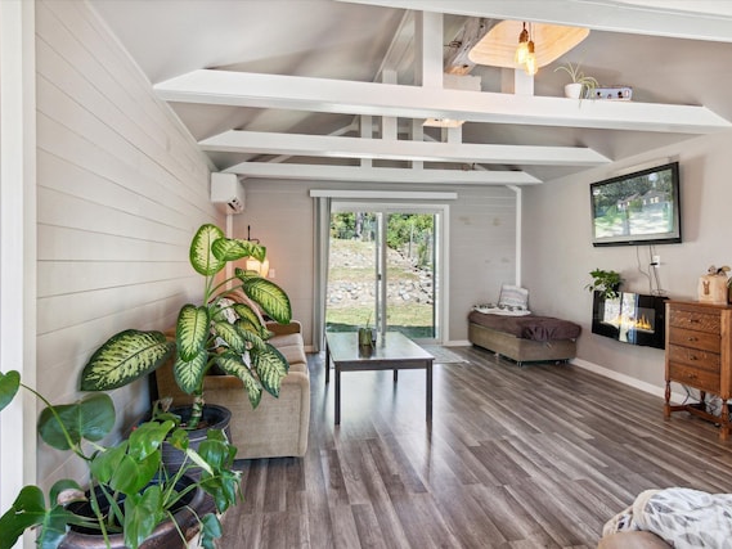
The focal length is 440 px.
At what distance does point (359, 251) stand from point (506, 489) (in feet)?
15.0

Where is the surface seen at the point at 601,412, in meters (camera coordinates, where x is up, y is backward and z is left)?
(-1.23, -3.93, -2.11)

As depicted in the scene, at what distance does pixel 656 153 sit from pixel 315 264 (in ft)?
14.4

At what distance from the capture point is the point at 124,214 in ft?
7.93

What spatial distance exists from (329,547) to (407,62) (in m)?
4.09

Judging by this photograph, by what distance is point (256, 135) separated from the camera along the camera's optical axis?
421 cm

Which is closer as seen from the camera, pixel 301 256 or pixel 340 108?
pixel 340 108

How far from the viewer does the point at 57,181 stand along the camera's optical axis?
5.66 feet

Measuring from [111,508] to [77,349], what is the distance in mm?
801

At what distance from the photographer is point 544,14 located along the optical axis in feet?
6.76

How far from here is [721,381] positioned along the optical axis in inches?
130

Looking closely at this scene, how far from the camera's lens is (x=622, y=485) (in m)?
2.59

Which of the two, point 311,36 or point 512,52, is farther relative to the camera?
point 311,36

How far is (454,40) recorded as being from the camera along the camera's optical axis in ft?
12.0

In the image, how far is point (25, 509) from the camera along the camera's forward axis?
1212 mm

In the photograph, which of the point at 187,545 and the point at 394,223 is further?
the point at 394,223

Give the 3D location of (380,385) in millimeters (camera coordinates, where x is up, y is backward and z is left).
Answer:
(-1196, -4772, -153)

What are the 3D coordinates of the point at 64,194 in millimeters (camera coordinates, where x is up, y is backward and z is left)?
(321, -1788, 1209)

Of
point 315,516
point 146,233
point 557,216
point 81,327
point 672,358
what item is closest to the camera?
point 81,327

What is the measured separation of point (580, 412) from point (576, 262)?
243 centimetres

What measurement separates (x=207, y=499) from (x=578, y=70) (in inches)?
167

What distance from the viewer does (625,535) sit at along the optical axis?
1201 mm

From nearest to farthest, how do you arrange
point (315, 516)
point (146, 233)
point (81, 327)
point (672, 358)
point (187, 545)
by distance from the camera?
1. point (187, 545)
2. point (81, 327)
3. point (315, 516)
4. point (146, 233)
5. point (672, 358)
